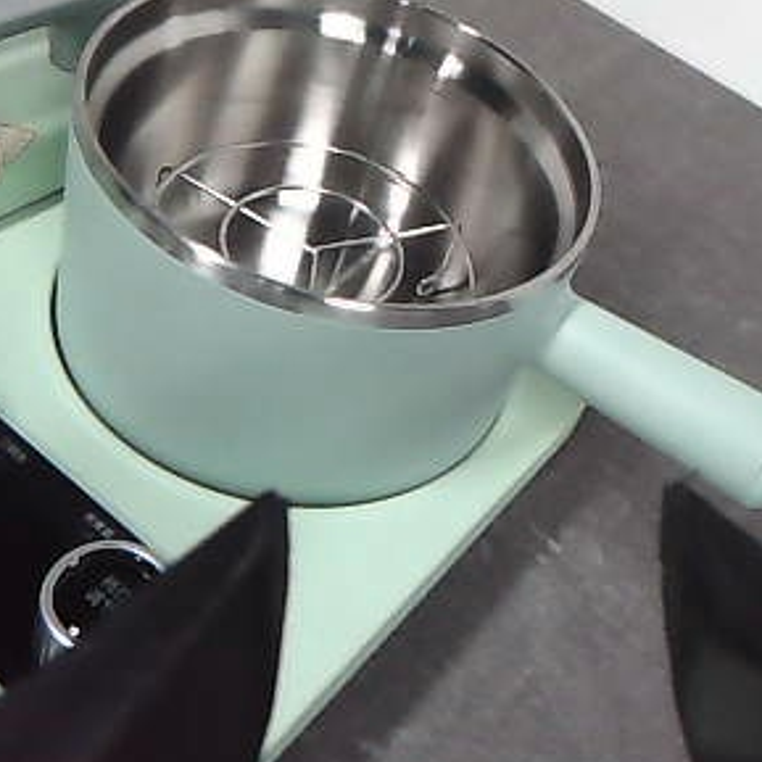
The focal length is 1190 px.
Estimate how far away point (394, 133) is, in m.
0.406
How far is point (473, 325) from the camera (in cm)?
31.6
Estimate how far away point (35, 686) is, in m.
0.083
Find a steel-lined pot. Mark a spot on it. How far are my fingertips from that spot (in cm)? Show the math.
Where the fingertips would meet: at (481, 529), depth ~ 12.3 cm
Steel-lined pot: at (330, 206), depth ~ 40.2 cm
Forward = object depth - fingertip depth = 40.2 - 12.3 = 27.9 cm
Right of the fingertips ~ -4.9 cm
Down from the fingertips ~ -4.2 cm
Distance = sqrt(forward**2 + right**2 + down**2) = sqrt(27.9**2 + (-4.9)**2 + (-4.2)**2) = 28.6 cm
